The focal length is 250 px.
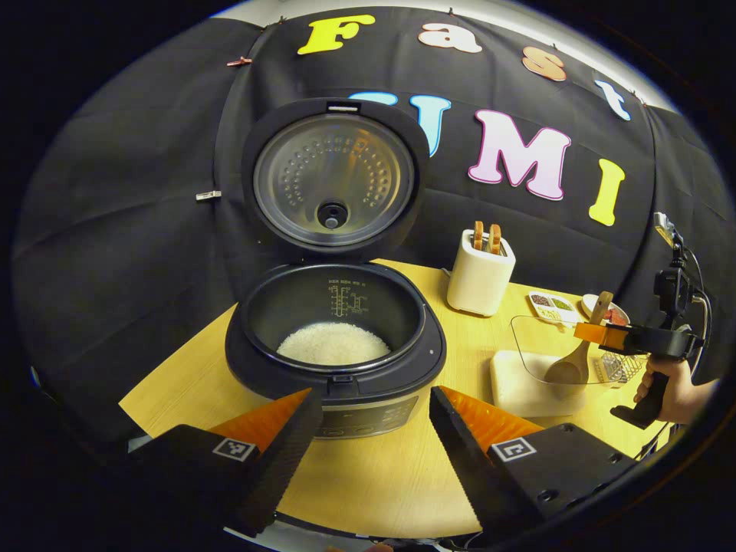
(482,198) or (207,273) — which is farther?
(207,273)

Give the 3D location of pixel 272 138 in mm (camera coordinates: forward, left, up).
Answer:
(222, 110, 178)

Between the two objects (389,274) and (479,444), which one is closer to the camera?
(479,444)

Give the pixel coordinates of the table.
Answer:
[376, 476]

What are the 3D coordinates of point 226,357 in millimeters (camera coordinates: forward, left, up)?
(186, 131, -84)

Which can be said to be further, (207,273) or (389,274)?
(207,273)

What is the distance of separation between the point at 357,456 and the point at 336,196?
1.200 ft

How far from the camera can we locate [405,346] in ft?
0.663

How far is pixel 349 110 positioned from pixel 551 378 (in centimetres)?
48.6

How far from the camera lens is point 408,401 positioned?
0.179m

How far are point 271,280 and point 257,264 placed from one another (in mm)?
682

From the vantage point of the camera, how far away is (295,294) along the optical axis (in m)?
0.336

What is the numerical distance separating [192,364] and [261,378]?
0.810 feet

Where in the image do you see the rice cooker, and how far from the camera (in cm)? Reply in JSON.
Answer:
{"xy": [334, 337], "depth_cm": 35.3}

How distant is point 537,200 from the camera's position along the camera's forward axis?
611 mm

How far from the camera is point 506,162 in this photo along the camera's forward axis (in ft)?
1.938

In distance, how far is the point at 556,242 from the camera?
642mm

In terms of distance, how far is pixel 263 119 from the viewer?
196 mm

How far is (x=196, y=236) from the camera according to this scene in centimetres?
72.0
